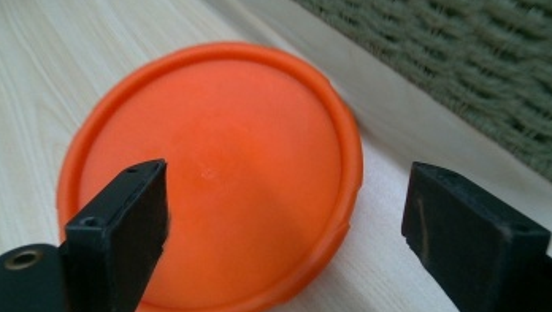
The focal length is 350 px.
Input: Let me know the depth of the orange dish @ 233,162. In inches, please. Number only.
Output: 7.0
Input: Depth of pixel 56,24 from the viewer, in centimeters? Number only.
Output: 26.2
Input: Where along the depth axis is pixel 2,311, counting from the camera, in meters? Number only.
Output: 0.048
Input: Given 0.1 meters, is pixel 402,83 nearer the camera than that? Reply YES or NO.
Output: NO
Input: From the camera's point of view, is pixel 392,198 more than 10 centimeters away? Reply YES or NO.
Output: YES
